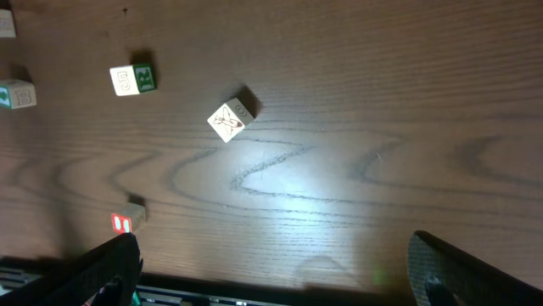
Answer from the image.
| the green-marked cube at (x=132, y=76) L/R | left |
| Gripper-view vertical move to the green-marked cube at (x=132, y=76) | up |
